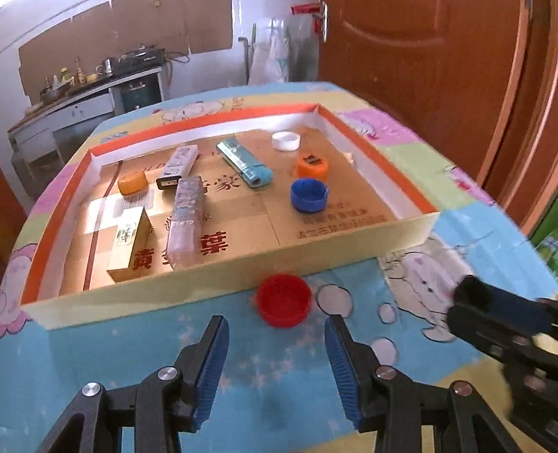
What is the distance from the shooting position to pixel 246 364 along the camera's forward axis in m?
0.124

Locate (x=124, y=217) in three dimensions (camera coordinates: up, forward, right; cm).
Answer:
(0.9, 18.0, -11.8)

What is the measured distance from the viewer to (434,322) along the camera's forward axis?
139 millimetres

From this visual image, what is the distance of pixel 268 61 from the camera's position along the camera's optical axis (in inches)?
50.10

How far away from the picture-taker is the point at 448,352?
0.123m

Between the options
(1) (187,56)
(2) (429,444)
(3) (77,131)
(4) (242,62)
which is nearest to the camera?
(2) (429,444)

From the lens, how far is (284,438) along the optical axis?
95 millimetres

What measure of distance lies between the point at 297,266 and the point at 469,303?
0.341ft

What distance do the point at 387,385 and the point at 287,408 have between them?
65 millimetres

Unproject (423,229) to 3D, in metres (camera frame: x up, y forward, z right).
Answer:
(0.000, 0.173, 0.104)

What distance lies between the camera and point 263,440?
3.73 inches

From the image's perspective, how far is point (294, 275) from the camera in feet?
0.528

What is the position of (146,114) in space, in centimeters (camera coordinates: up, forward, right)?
(22.1, 43.7, -25.3)

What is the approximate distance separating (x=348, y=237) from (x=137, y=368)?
144mm

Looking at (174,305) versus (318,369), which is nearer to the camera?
(318,369)

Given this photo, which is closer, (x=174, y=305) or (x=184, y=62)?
(x=174, y=305)

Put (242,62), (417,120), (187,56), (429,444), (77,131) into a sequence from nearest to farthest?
(429,444)
(417,120)
(77,131)
(187,56)
(242,62)

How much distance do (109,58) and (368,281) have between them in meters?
2.274

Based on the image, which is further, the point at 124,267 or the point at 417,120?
the point at 417,120

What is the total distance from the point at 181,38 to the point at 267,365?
2201mm

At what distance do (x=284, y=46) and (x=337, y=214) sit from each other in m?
1.450

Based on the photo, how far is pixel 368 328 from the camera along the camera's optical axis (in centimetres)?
13.8

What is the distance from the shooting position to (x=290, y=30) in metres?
1.721
